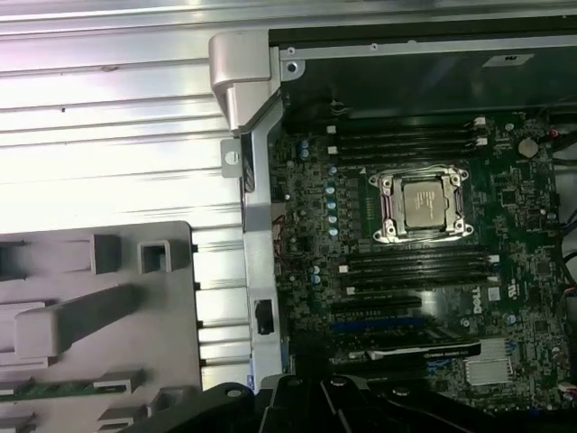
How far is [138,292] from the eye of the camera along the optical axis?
14.27 inches

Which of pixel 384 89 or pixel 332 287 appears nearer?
pixel 384 89

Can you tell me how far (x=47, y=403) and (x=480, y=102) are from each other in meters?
0.523

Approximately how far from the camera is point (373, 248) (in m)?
0.356

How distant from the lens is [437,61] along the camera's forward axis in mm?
234

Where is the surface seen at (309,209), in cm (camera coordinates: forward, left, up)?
(35.7, -2.1, 1.1)

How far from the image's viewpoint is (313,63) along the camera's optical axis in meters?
0.217

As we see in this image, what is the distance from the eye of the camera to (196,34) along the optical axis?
380 millimetres

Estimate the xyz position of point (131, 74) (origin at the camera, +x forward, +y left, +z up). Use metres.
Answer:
(0.377, 0.168, 0.156)

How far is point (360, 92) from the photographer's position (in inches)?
11.47

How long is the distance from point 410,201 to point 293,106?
0.148m

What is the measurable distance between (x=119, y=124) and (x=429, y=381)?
0.414 metres

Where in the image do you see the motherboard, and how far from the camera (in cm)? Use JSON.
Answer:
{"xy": [306, 226], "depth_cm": 35.6}

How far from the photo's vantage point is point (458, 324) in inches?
14.02

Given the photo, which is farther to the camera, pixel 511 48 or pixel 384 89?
pixel 384 89

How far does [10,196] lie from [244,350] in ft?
0.966

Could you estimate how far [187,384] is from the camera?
1.183 ft

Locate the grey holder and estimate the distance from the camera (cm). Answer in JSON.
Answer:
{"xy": [100, 311], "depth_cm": 29.5}

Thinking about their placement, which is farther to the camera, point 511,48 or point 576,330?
point 576,330
